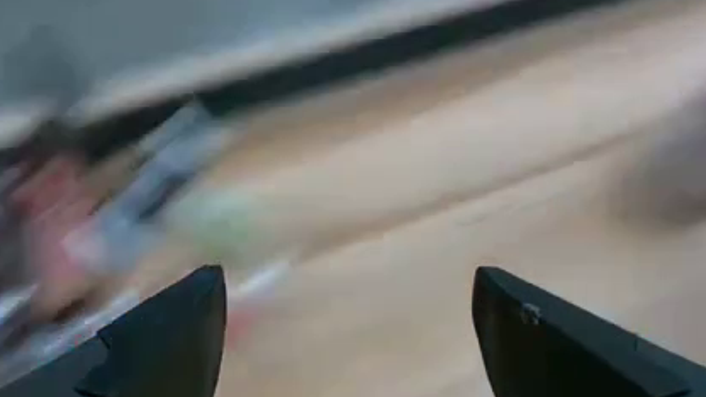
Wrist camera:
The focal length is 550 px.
What depth would a depth sensor at the camera report for the spot at pixel (318,94)? [cm] Number only.

34.0

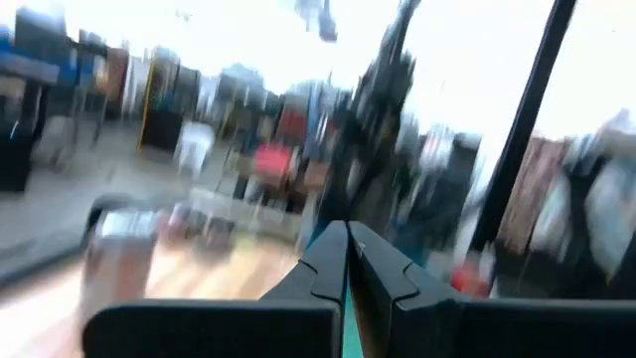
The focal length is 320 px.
What depth would a depth sensor at the camera report for the spot at pixel (18,47)? [cm] Number only.

338.2

